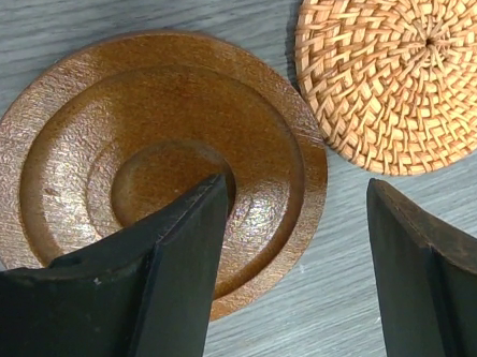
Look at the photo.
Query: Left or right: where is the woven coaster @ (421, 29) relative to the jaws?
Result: Right
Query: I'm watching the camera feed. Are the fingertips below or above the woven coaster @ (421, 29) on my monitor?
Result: Below
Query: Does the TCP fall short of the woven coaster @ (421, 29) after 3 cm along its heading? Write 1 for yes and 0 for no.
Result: 1
